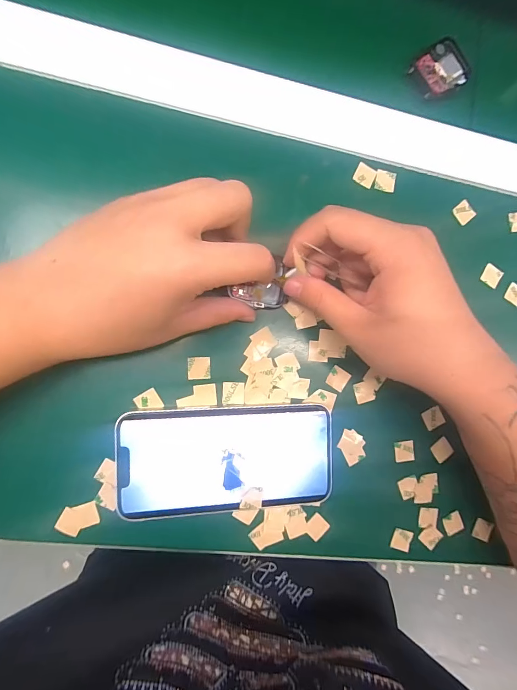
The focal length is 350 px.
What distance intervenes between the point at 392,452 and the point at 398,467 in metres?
0.01

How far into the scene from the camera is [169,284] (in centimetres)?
16.7

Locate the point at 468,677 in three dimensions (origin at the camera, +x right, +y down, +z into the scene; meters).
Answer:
(0.672, 1.063, 1.120)

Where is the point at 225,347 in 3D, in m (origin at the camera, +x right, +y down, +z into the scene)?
(-0.023, 0.002, 0.244)

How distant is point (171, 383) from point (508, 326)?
268 mm

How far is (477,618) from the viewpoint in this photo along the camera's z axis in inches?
41.92

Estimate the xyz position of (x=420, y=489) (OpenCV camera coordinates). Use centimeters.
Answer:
(12.4, 11.1, 26.8)

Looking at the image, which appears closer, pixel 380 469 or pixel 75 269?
pixel 75 269

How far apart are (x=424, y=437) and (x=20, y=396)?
11.14 inches

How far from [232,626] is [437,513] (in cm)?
17.0

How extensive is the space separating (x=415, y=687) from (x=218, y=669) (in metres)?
0.11

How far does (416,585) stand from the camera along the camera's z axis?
1119 mm

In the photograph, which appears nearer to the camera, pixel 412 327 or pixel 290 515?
pixel 412 327

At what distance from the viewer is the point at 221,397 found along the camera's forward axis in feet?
0.80

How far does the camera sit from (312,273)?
230mm

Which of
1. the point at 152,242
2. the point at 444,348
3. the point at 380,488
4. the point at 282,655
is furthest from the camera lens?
the point at 380,488

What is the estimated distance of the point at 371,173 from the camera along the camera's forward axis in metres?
0.26

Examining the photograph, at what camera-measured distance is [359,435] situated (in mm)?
260

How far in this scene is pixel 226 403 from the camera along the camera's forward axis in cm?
24.4

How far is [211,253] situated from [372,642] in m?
0.28

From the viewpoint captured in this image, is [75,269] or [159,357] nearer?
[75,269]

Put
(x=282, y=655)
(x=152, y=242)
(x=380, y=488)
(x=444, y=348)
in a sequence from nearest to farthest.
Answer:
(x=152, y=242)
(x=444, y=348)
(x=282, y=655)
(x=380, y=488)

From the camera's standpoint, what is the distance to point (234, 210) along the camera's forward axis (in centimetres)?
18.5
